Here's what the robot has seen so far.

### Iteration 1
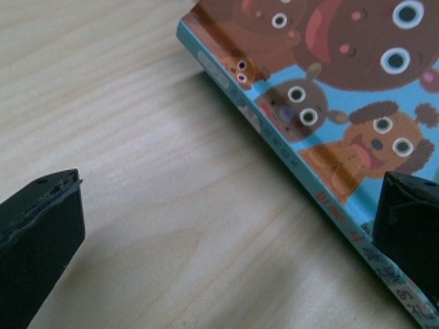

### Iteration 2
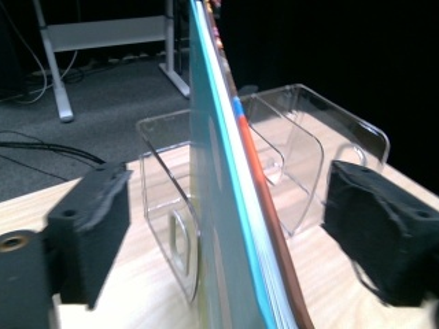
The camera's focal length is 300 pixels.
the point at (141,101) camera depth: 71.3 inches
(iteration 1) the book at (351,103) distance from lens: 3.9 inches
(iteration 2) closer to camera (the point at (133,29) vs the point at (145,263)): the point at (145,263)
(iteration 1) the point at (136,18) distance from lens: 6.5 inches
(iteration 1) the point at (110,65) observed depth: 5.7 inches
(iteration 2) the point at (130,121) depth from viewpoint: 64.6 inches
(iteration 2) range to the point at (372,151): 13.6 inches
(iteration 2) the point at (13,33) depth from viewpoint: 62.8 inches
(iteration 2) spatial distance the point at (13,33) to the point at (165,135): 71.4 inches
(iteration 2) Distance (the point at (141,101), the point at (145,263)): 63.1 inches
